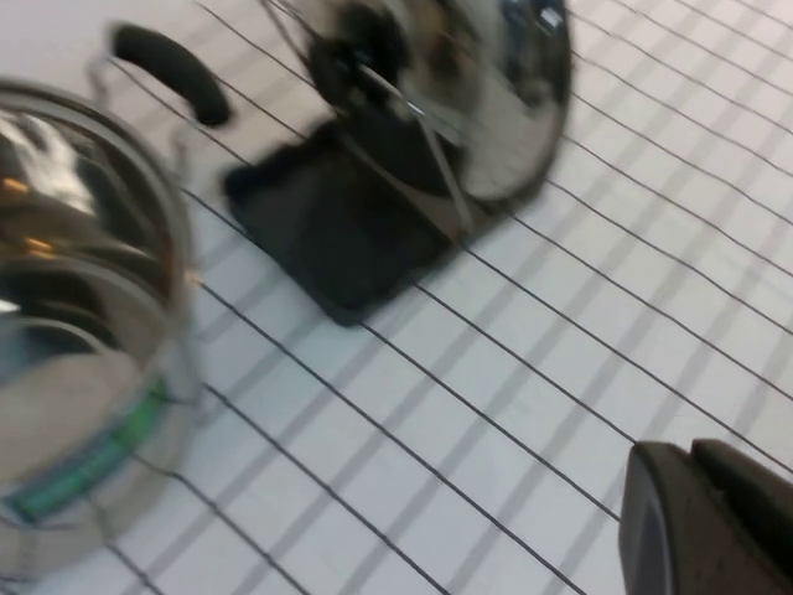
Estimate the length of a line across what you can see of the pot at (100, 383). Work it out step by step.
Actual span: about 23.1 cm
Opposite edges: (100, 105), (100, 544)
Span in pixels = 544 - 105 = 439 px
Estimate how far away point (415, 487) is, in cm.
42.1
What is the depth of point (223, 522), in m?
0.401
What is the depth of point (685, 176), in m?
0.586
